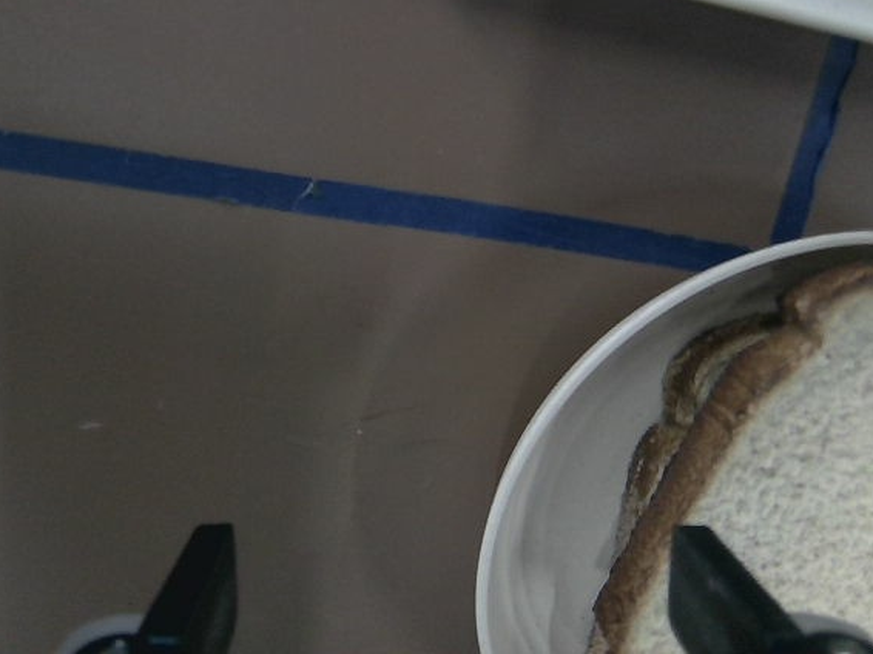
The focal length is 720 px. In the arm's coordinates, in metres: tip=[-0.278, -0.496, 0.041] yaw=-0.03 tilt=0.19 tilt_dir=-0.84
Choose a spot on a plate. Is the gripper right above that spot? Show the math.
Plate: at (546, 549)
Where the gripper would land: (410, 435)
Offset right in the picture ≈ 0.040 m
Offset up in the picture ≈ -0.038 m
Picture right, in the arm's axes = (cos(yaw), sin(yaw)) = (cos(-0.03), sin(-0.03)) = (1.000, -0.030)
Picture up, in the arm's axes = (-sin(yaw), cos(yaw)) = (0.030, 1.000)
Move = offset right · picture right + offset up · picture up = 0.040 · (1.000, -0.030) + (-0.038) · (0.030, 1.000) = (0.039, -0.039) m
Target = tip + move = (-0.278, -0.496) + (0.039, -0.039) = (-0.239, -0.535) m
Distance to move = √(0.039² + (-0.039)²) = 0.055 m
Lined up (within 0.02 m)? 0.055 ≥ 0.02, so no
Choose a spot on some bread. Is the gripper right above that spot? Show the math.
Bread: at (768, 429)
Where the gripper would land: (410, 435)
Offset right in the picture ≈ 0.095 m
Offset up in the picture ≈ 0.008 m
Picture right, in the arm's axes = (cos(yaw), sin(yaw)) = (cos(-0.03), sin(-0.03)) = (1.000, -0.030)
Picture up, in the arm's axes = (-sin(yaw), cos(yaw)) = (0.030, 1.000)
Move = offset right · picture right + offset up · picture up = 0.095 · (1.000, -0.030) + 0.008 · (0.030, 1.000) = (0.095, 0.005) m
Target = tip + move = (-0.278, -0.496) + (0.095, 0.005) = (-0.183, -0.491) m
Distance to move = √(0.095² + 0.005²) = 0.095 m
Lined up (within 0.02 m)? 0.095 ≥ 0.02, so no
